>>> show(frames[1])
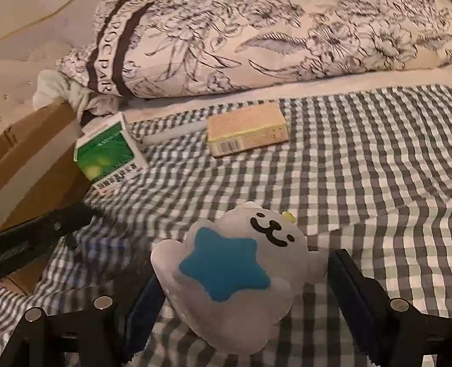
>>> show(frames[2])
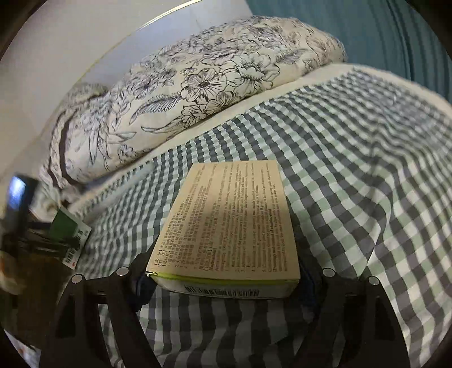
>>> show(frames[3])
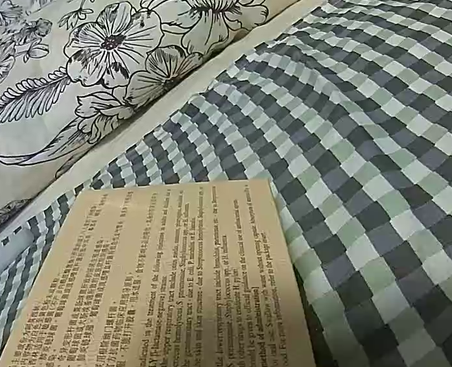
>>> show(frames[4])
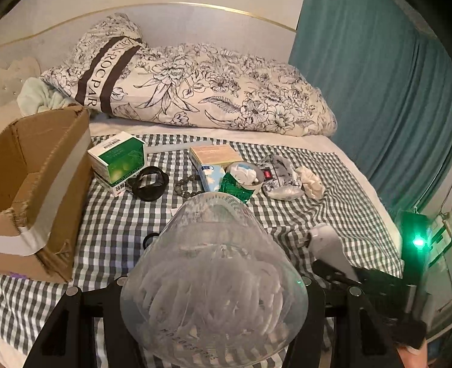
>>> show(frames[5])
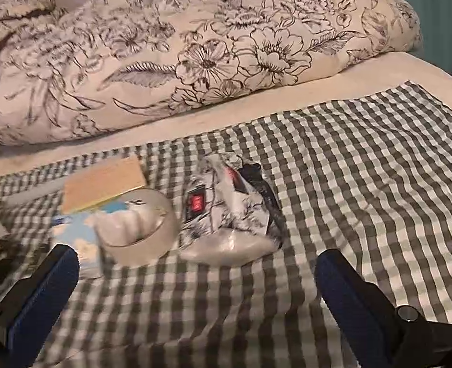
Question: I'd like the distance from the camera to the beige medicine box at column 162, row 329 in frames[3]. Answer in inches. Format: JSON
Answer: {"estimate_in": 3.8}

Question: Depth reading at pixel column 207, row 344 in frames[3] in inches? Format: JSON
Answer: {"estimate_in": 3.6}

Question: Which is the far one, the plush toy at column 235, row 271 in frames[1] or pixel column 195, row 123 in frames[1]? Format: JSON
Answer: {"estimate": "pixel column 195, row 123 in frames[1]"}

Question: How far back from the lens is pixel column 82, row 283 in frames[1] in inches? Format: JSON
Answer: {"estimate_in": 9.9}

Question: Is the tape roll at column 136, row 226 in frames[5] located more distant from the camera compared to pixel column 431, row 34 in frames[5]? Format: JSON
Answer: {"estimate": false}

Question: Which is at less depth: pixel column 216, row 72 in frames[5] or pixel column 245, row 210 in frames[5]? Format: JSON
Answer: {"estimate": "pixel column 245, row 210 in frames[5]"}

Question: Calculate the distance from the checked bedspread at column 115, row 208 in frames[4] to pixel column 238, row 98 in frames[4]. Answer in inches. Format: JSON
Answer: {"estimate_in": 19.3}

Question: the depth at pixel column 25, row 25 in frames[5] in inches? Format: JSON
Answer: {"estimate_in": 21.2}

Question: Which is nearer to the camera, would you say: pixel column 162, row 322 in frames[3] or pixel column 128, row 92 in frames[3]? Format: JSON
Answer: {"estimate": "pixel column 162, row 322 in frames[3]"}

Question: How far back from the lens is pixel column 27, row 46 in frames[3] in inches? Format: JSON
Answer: {"estimate_in": 15.1}

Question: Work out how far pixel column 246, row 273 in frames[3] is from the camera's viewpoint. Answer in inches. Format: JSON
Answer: {"estimate_in": 4.7}

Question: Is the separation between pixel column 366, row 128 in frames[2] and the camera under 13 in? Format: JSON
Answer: {"estimate": true}

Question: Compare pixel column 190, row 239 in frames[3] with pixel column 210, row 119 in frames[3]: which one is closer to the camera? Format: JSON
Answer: {"estimate": "pixel column 190, row 239 in frames[3]"}

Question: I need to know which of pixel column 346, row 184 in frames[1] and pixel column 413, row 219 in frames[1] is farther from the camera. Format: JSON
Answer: {"estimate": "pixel column 346, row 184 in frames[1]"}

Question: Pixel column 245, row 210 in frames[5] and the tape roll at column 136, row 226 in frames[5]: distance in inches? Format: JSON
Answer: {"estimate_in": 3.9}

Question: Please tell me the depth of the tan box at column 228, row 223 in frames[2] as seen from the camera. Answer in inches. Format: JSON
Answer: {"estimate_in": 4.0}

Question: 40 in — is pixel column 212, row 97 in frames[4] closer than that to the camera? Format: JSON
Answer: {"estimate": true}

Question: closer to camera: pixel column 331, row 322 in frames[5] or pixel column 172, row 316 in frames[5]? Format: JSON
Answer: {"estimate": "pixel column 331, row 322 in frames[5]"}

